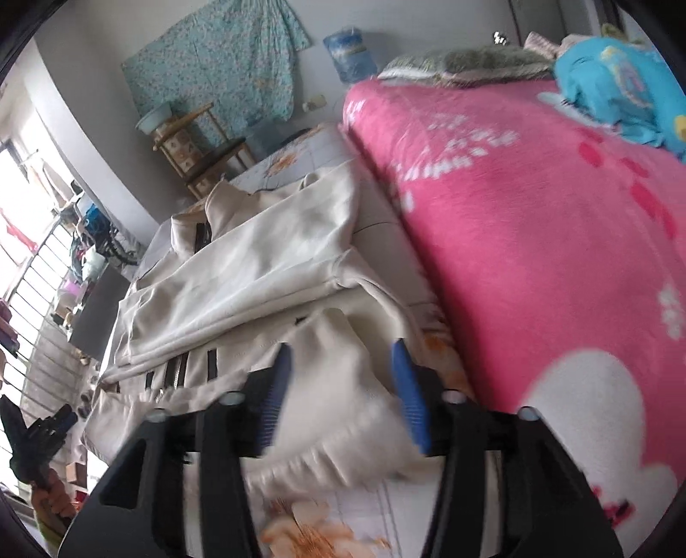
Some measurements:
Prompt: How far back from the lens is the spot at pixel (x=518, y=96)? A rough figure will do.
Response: About 31cm

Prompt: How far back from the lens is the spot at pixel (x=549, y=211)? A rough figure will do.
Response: About 16cm

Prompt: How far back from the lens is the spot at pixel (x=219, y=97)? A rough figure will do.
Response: About 141cm

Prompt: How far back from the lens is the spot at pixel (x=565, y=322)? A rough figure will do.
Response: About 11cm

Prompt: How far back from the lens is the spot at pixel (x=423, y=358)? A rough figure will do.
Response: About 16cm

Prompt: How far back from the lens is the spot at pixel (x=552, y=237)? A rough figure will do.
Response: About 14cm

